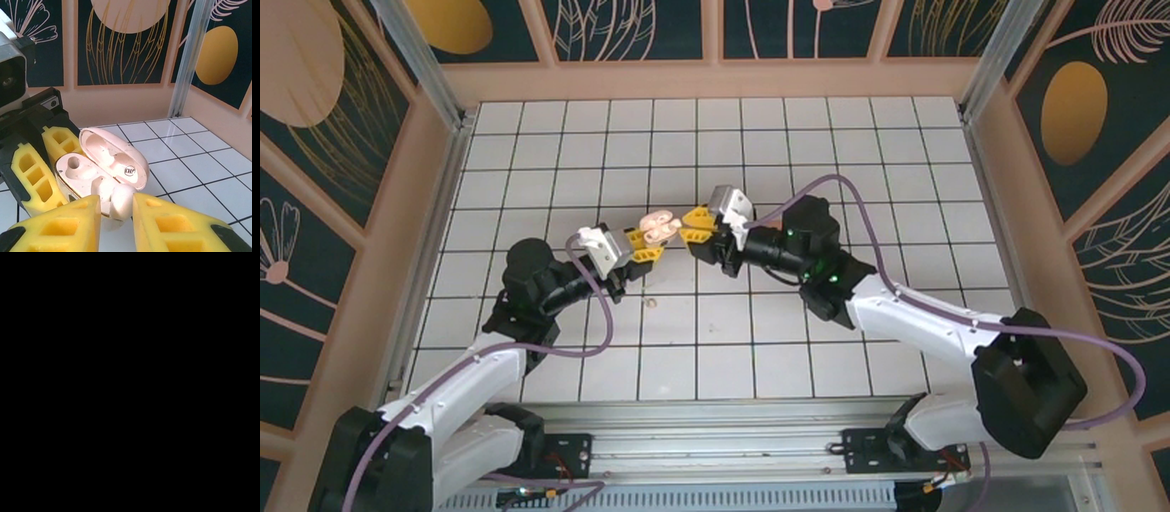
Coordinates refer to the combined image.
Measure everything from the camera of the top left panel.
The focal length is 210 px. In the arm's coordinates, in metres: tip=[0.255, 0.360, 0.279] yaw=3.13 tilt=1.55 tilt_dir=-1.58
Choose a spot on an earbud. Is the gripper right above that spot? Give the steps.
Earbud: pixel (121, 201)
Going straight down, the gripper lands at: (113, 221)
Gap right in the picture ≈ 0.003 m
Gap up in the picture ≈ 0.007 m
Picture right, in the arm's axes = (cos(yaw), sin(yaw)) = (cos(3.13), sin(3.13)) = (-1.000, 0.012)
Picture up, in the arm's axes = (-sin(yaw), cos(yaw)) = (-0.012, -1.000)
Move = gap right × picture right + gap up × picture up = 0.003 × (-1.000, 0.012) + 0.007 × (-0.012, -1.000) = (-0.003, -0.007) m
Goal = tip + move = (0.255, 0.360) + (-0.003, -0.007) = (0.252, 0.353) m
Length of the move = √((-0.003)² + (-0.007)²) = 0.008 m
Lined up (within 0.02 m)? 0.008 < 0.02, so yes
